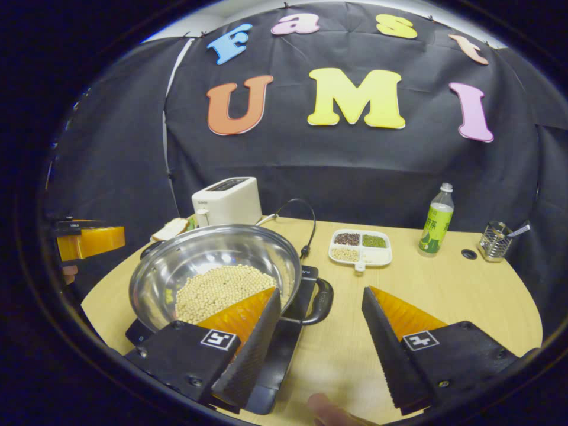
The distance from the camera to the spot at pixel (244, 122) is 68.6 cm.
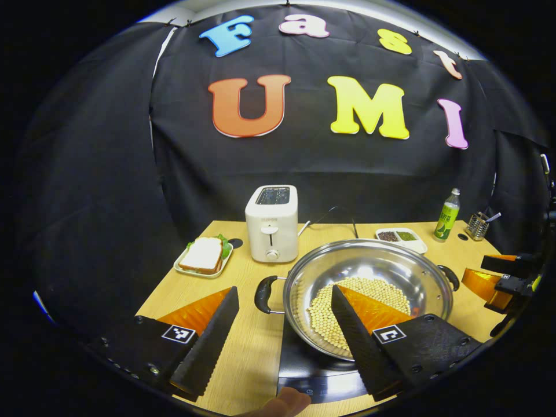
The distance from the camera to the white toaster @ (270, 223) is 39.7 cm.
